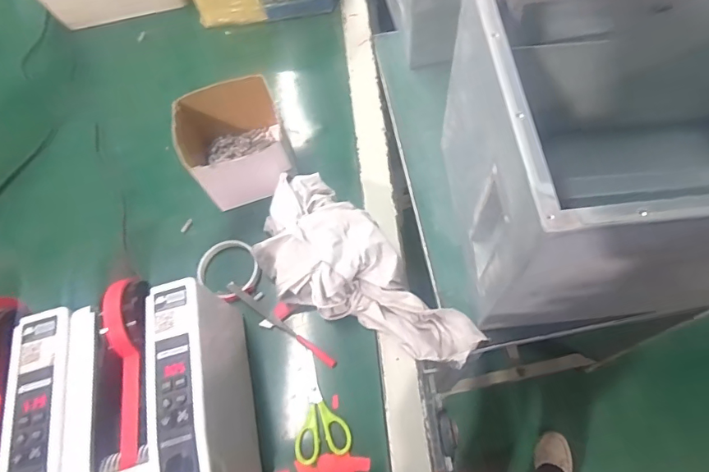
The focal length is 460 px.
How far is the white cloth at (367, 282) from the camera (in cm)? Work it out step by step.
Edge pixels: (269, 207), (464, 364)
Physical span parallel to the image plane ~ 33.0 cm
Apparent span = sqrt((464 - 269)**2 + (364 - 207)**2) = 250 px
Distance from the camera = focal length * physical span / apparent span = 460 * 33.0 / 250 = 60.7 cm
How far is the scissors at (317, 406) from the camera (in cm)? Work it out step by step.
Edge pixels: (311, 353), (300, 464)
Physical span parallel to the image plane ~ 13.5 cm
Apparent span = sqrt((311 - 300)**2 + (464 - 353)**2) = 112 px
Distance from the camera = focal length * physical span / apparent span = 460 * 13.5 / 112 = 55.4 cm
